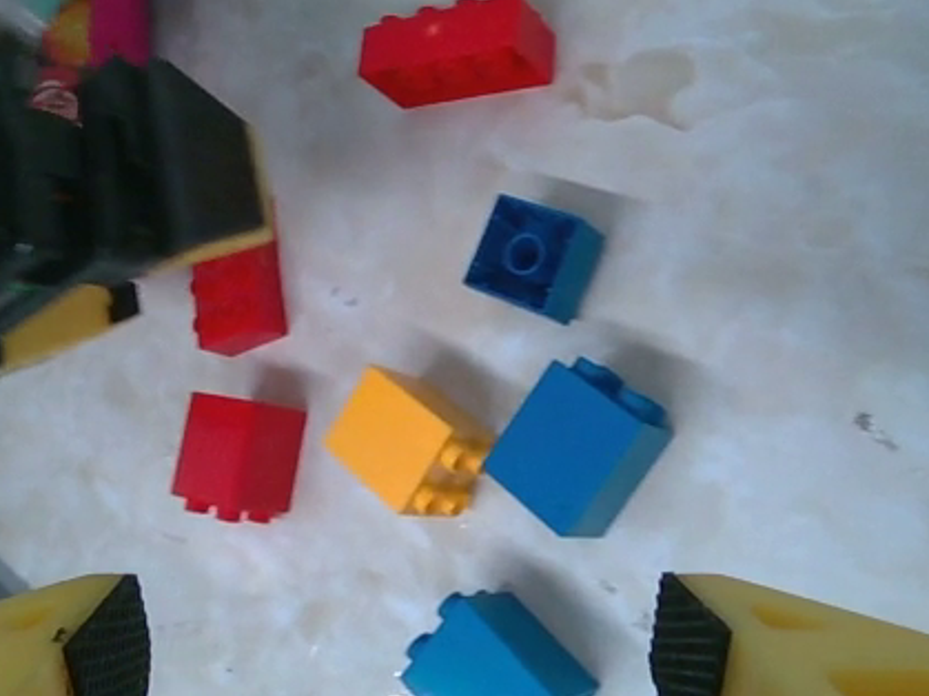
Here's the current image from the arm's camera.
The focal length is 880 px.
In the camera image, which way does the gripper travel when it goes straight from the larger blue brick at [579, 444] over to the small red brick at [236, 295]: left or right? left
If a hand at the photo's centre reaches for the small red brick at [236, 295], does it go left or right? left
